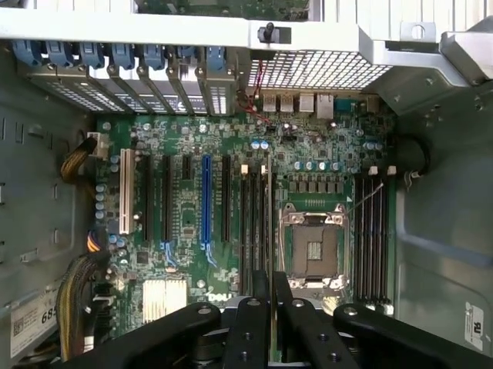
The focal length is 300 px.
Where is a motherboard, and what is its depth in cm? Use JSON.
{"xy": [209, 200], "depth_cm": 31.7}
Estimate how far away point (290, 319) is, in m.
0.097
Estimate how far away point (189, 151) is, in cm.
32.2
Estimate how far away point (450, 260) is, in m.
0.253
